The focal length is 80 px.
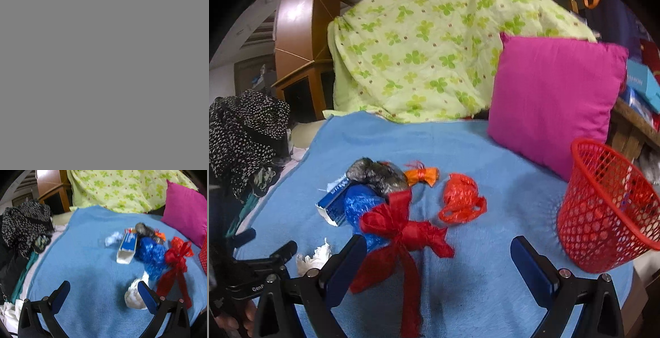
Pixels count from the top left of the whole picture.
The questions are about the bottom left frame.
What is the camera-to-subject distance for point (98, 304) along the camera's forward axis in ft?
0.461

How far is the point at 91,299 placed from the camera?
15.0 centimetres

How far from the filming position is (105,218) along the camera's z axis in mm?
460

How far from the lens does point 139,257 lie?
0.205 m

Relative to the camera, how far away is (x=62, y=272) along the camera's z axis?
215 millimetres

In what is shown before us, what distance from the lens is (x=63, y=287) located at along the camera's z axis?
84 mm

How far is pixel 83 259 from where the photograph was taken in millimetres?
239

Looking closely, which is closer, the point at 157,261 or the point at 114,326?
the point at 114,326

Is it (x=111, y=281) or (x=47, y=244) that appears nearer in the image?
(x=111, y=281)

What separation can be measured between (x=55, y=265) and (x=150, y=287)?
285 mm

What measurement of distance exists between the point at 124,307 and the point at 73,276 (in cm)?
14.7

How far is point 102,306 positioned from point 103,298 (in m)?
0.016

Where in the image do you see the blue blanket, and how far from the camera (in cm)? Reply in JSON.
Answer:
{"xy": [90, 273], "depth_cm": 19.8}

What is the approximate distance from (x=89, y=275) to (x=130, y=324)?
0.487ft

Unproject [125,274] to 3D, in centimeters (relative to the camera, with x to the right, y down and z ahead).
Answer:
(5.4, 3.7, 18.1)

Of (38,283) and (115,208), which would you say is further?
(115,208)

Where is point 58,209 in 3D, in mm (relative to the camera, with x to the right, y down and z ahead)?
(-525, -585, 696)

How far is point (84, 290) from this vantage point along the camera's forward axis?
167mm
